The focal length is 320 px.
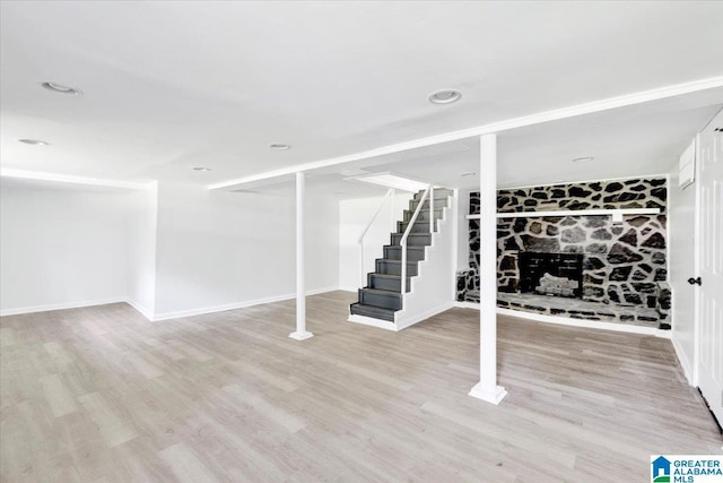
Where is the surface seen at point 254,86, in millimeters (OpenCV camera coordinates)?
(-681, -987, 2051)

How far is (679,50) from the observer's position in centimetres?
163

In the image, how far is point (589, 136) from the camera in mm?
3041

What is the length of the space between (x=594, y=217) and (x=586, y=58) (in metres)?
4.79

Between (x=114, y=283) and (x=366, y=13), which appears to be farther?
(x=114, y=283)

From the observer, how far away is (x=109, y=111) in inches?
96.3

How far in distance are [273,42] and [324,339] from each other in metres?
3.66

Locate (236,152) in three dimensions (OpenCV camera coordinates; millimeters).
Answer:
(-1407, -1006, 3625)

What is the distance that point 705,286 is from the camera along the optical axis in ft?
9.00

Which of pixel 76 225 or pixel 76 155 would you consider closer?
pixel 76 155

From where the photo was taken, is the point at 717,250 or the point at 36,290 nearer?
the point at 717,250

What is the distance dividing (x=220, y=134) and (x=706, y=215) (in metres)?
4.32

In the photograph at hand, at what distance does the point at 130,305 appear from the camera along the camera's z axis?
6516mm

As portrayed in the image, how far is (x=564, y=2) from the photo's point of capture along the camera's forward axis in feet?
4.31

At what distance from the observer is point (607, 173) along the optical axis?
4.86 metres

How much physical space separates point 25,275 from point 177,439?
6.08 m

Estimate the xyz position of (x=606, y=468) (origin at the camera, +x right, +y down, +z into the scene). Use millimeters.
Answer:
(1480, 1374, 1946)

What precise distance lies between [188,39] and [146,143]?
2.20 metres

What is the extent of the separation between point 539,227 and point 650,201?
5.22 feet

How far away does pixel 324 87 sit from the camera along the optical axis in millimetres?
2066

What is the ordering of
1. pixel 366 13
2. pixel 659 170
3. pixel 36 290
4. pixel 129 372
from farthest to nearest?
1. pixel 36 290
2. pixel 659 170
3. pixel 129 372
4. pixel 366 13

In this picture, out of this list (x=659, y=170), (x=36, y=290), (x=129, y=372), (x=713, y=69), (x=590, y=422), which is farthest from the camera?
(x=36, y=290)

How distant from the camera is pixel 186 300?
5723mm
